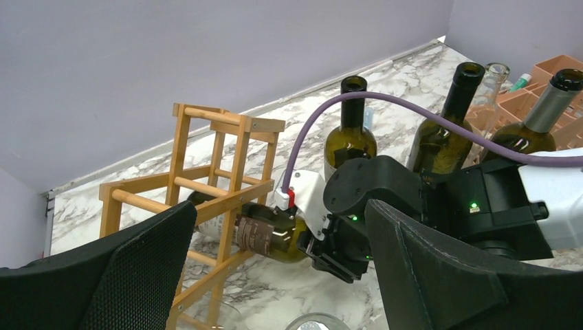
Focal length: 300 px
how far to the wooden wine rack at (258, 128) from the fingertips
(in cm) 28.4 cm.
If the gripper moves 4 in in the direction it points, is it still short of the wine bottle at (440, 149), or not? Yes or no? Yes.
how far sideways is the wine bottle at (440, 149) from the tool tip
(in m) Right: 0.204 m.
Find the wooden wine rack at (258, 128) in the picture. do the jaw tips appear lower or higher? Lower.
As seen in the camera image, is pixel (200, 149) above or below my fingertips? Above.
